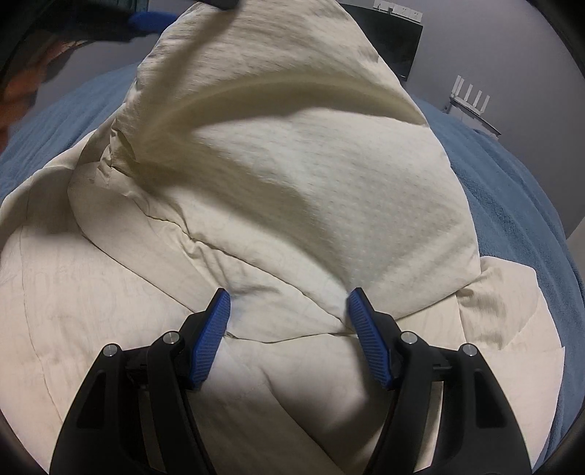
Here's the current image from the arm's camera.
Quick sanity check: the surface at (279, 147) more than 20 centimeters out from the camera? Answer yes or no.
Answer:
No
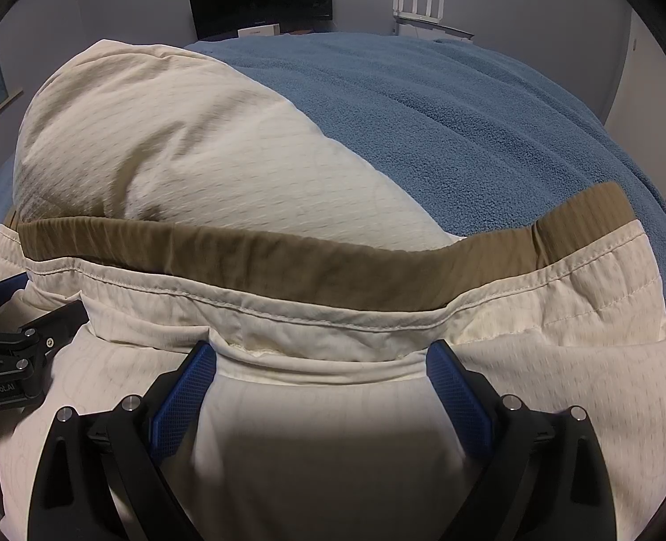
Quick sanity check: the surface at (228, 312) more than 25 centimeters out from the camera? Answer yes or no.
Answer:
No
